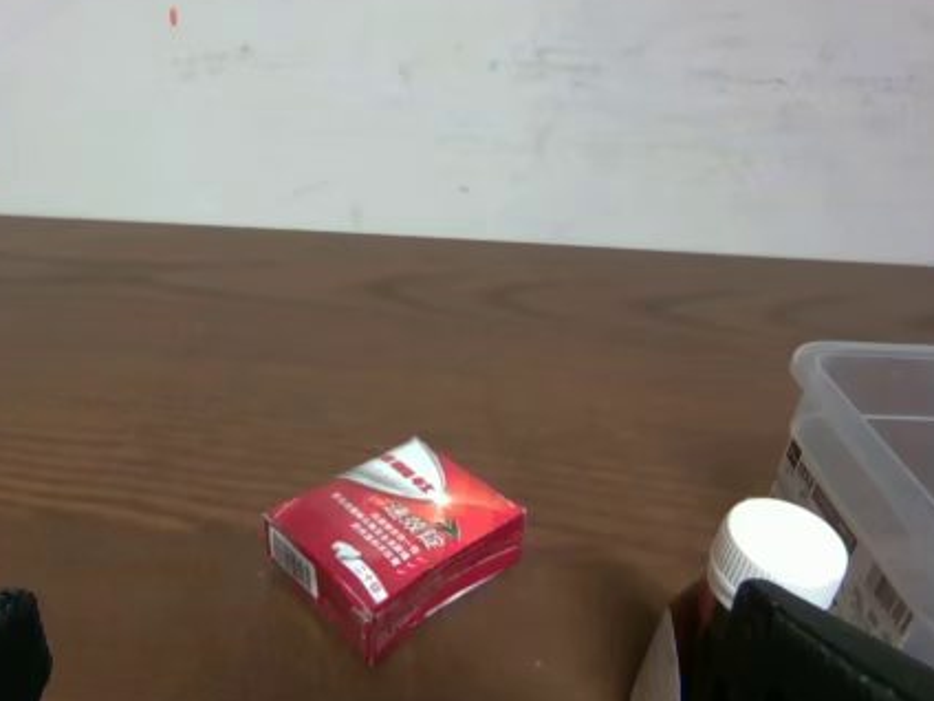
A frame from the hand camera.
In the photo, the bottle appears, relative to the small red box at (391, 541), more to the right.
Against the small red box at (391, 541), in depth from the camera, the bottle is closer.
